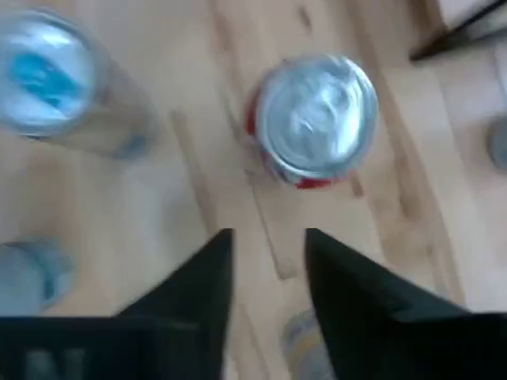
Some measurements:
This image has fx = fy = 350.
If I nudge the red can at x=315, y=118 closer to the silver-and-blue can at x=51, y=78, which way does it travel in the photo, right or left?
left
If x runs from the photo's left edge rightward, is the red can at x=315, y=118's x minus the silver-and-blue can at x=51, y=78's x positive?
yes
